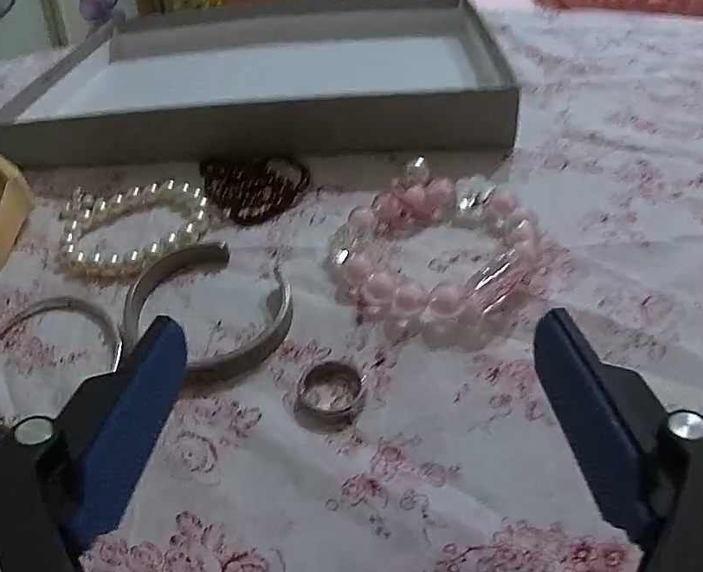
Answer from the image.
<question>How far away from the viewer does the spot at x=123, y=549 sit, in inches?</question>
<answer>Roughly 5 in.</answer>
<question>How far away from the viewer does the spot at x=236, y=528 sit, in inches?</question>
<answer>Roughly 5 in.</answer>
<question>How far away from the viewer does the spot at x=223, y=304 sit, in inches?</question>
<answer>Roughly 8 in.</answer>
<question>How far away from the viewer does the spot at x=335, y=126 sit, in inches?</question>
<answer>Roughly 10 in.</answer>
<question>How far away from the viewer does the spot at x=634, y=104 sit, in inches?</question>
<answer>Roughly 12 in.</answer>
